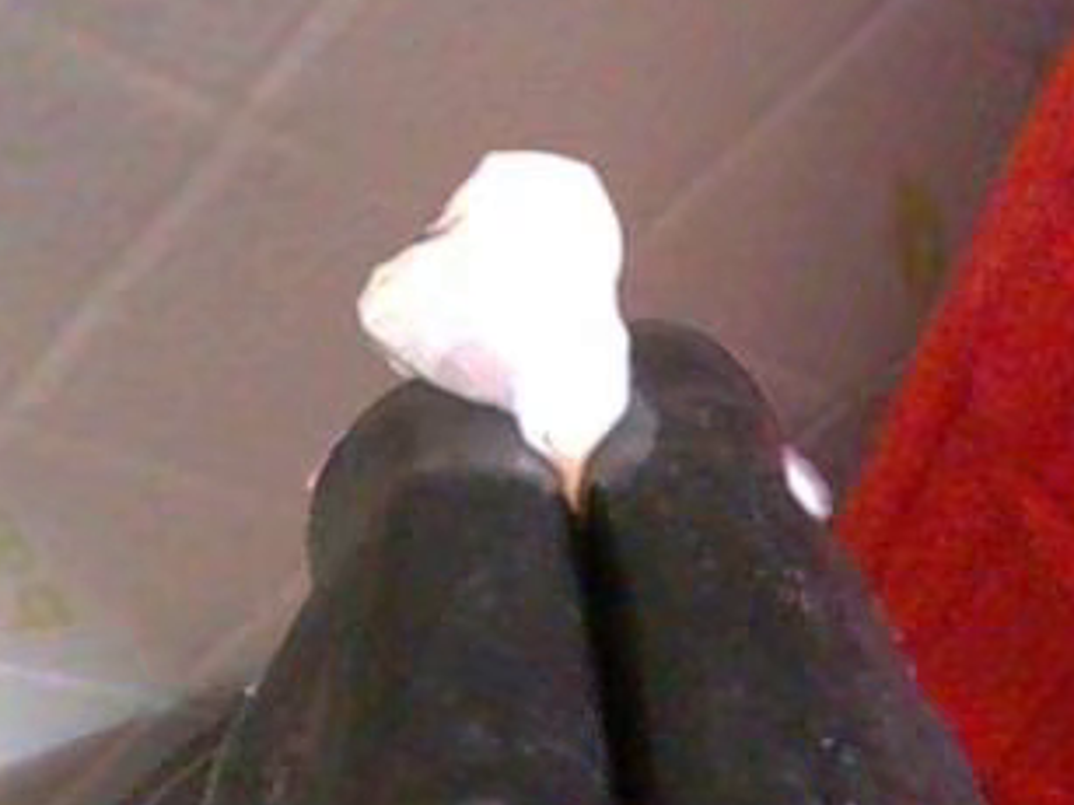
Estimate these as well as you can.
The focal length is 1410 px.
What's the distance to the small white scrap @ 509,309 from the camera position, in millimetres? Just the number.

75

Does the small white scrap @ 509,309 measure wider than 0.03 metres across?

No

